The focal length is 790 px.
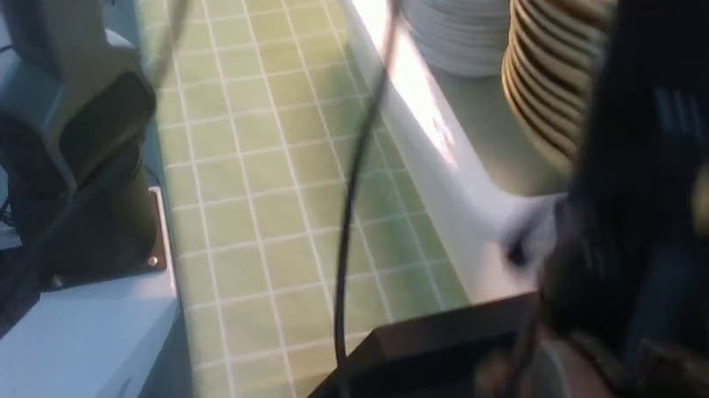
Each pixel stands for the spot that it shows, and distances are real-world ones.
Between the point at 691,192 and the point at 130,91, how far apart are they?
0.373 meters

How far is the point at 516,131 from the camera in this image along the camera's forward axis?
671 mm

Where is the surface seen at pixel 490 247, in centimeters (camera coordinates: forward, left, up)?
(51.6, -8.8, -3.2)

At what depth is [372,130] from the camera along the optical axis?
2.287 ft

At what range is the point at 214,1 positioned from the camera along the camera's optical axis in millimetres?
825

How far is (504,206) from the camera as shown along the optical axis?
451 mm

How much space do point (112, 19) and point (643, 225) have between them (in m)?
0.898

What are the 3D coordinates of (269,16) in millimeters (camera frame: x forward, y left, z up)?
(807, 88, 188)

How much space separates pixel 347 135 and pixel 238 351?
0.231 metres

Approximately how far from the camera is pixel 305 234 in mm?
620

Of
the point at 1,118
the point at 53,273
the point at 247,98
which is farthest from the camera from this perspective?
the point at 247,98

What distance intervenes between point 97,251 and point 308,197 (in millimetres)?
172

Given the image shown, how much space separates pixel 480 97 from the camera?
700 mm

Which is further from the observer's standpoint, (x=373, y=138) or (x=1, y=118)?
(x=373, y=138)

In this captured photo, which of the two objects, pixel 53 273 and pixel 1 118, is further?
pixel 53 273

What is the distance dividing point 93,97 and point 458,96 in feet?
1.091

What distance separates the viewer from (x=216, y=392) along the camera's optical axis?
1.730ft

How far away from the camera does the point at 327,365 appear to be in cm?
54.3

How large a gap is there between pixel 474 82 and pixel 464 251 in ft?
0.678

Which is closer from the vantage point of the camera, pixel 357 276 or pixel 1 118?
pixel 1 118

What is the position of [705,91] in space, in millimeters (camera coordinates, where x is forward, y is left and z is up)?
(242, -104, 32)

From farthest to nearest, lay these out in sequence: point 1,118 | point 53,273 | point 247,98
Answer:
1. point 247,98
2. point 53,273
3. point 1,118

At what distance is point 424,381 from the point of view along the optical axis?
527 millimetres
